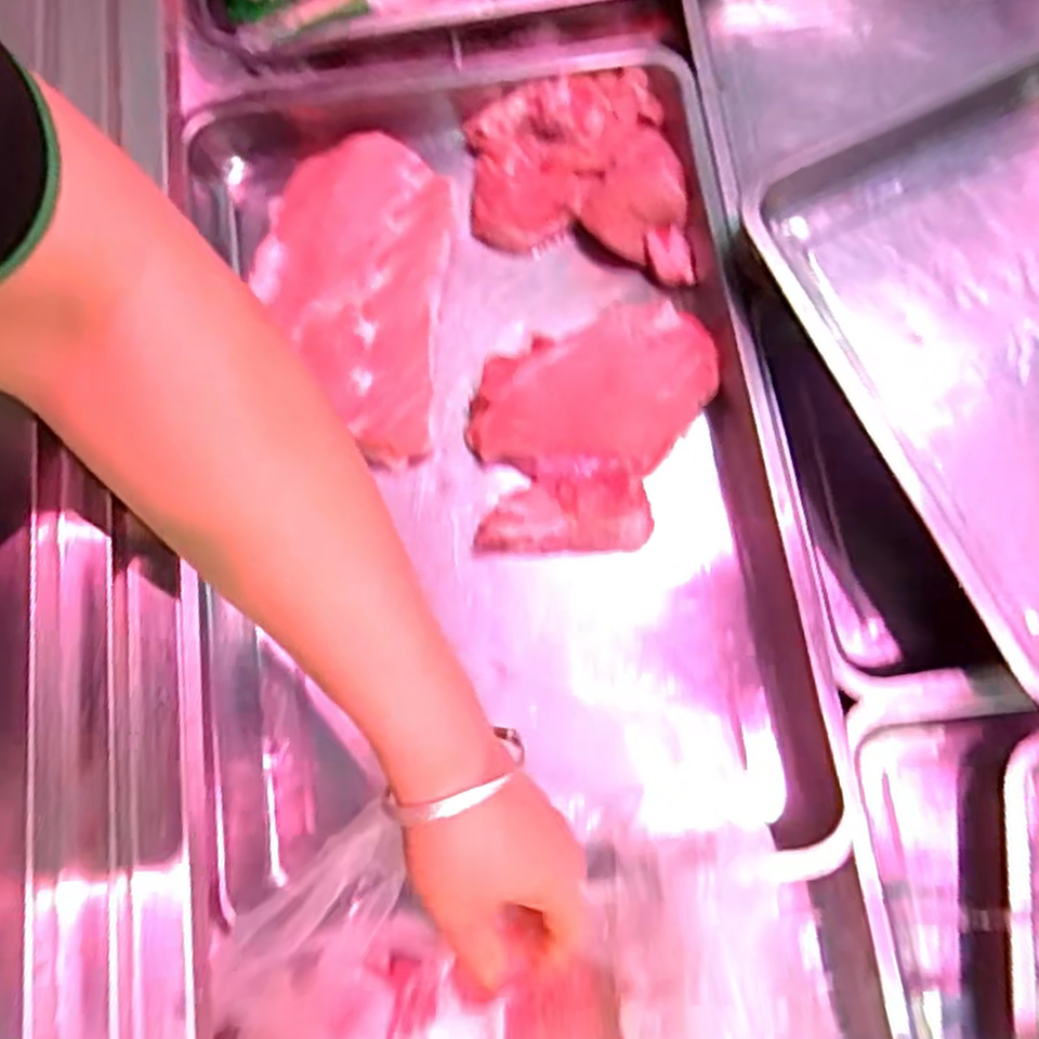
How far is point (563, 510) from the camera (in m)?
0.55
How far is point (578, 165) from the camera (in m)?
0.60
